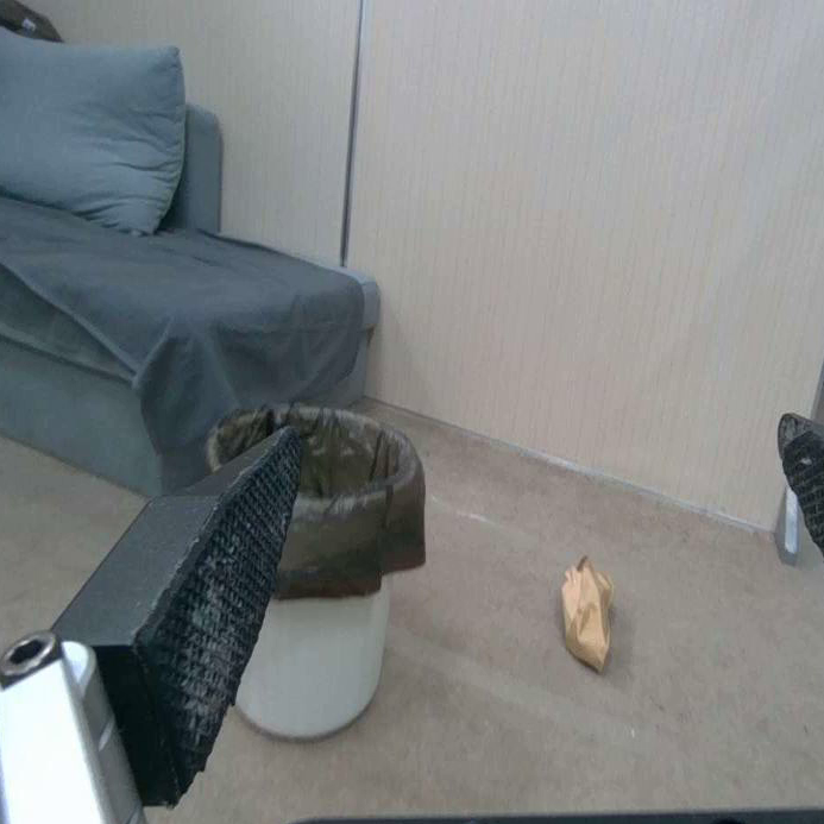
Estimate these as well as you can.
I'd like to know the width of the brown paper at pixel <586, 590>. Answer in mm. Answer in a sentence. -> The brown paper at pixel <586, 590> is roughly 72 mm across.
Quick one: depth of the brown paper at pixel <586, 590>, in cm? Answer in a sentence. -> The camera is separated from the brown paper at pixel <586, 590> by 96.0 cm.
